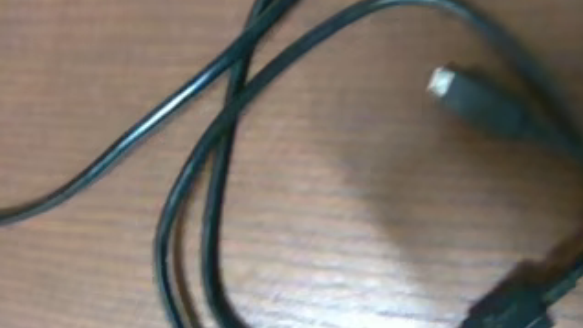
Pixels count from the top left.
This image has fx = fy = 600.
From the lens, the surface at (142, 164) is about 201 mm away.
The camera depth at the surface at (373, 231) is 170 mm.
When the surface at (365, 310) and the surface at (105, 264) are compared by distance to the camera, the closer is the surface at (365, 310).
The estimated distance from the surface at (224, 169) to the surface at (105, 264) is 53 mm.
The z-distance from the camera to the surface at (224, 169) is 189 mm.
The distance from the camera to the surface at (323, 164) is 178 mm.
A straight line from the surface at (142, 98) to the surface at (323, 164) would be 66 mm long.
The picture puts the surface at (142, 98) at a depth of 202 mm.
